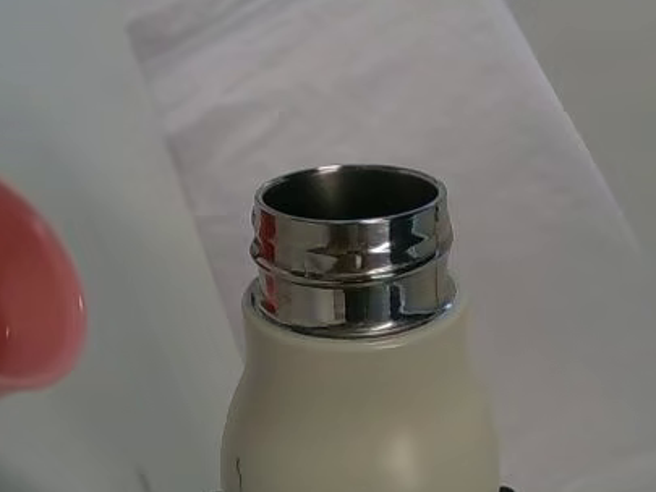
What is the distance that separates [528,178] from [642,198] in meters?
0.28

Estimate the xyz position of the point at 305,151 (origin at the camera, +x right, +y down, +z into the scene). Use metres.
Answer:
(-0.020, -0.083, 0.579)

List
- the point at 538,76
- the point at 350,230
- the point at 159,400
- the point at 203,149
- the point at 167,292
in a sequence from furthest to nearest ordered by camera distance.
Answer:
the point at 203,149, the point at 538,76, the point at 167,292, the point at 159,400, the point at 350,230

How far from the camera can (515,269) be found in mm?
496

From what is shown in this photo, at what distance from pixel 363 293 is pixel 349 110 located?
467 mm

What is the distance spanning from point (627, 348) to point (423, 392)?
38.6 centimetres

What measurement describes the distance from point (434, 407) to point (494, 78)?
1.492ft

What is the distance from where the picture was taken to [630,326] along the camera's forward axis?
461mm

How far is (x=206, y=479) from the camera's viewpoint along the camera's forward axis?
362mm

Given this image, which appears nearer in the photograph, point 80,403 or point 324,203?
point 324,203

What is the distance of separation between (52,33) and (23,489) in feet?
1.08

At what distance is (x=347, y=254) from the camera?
0.404 ft

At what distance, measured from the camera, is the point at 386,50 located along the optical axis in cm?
57.6

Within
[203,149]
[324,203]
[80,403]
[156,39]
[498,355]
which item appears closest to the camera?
[324,203]

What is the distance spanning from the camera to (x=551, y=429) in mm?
460

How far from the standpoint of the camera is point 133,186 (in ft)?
1.50

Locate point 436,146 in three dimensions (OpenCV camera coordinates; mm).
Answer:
(90, -82, 540)

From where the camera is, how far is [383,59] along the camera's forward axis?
1.886 ft

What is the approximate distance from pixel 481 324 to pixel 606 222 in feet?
0.40

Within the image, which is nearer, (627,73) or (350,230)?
(350,230)

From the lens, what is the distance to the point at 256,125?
23.64 inches

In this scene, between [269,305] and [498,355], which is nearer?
[269,305]

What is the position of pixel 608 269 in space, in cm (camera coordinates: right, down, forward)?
(21.1, 1.8, 47.6)
